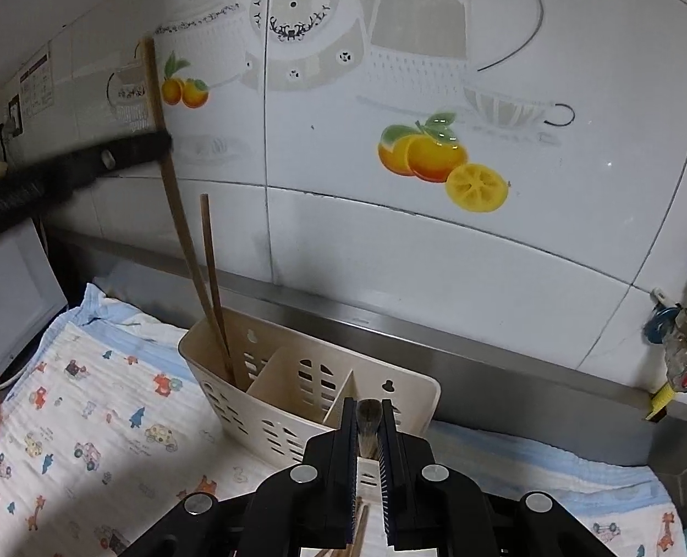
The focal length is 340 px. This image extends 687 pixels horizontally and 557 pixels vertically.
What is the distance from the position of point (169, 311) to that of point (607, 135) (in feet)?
1.656

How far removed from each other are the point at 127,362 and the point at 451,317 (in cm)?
41.9

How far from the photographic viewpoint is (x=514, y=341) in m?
0.286

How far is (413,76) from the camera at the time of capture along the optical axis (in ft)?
0.660

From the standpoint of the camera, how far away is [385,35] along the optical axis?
190mm

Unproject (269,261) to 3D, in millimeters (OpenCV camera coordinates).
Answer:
(-76, -19, 344)

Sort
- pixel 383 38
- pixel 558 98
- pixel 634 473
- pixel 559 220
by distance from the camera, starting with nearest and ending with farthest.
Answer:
pixel 558 98 < pixel 383 38 < pixel 559 220 < pixel 634 473

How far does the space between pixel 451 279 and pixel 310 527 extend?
9.81 inches

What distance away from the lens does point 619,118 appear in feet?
0.506

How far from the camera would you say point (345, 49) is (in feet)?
0.673

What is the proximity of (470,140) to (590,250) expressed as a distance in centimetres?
12.6

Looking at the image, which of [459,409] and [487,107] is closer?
[487,107]

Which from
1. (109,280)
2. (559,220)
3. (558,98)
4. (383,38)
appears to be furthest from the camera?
(109,280)

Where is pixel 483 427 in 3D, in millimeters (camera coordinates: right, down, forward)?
(156, 162, 326)

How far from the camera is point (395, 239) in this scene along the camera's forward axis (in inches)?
11.03

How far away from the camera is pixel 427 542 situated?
0.185 feet

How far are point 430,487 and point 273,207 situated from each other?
27.9cm

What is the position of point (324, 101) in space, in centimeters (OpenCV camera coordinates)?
(-1.6, -13.6, 23.4)

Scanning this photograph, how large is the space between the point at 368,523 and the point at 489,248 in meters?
0.269

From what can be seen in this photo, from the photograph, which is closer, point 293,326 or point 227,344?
point 227,344

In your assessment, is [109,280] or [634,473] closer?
[634,473]

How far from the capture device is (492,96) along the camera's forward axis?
0.621ft

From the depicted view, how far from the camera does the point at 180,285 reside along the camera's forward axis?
1.236 feet
